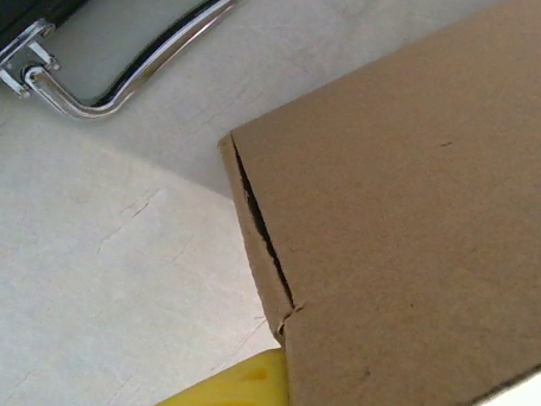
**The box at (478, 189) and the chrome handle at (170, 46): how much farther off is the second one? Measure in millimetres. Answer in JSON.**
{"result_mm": 111}

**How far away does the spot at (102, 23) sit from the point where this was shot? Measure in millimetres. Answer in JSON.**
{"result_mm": 203}

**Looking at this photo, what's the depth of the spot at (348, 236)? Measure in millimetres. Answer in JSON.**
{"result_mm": 96}

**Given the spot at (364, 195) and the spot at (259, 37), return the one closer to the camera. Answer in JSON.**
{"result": "spot at (364, 195)"}

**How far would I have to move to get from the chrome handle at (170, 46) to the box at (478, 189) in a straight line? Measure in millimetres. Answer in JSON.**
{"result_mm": 153}

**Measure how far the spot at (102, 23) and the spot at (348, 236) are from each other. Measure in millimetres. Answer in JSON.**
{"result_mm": 162}

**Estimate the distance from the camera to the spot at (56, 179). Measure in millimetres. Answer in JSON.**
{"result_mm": 206}

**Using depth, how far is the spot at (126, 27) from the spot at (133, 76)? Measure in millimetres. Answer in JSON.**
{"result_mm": 24}

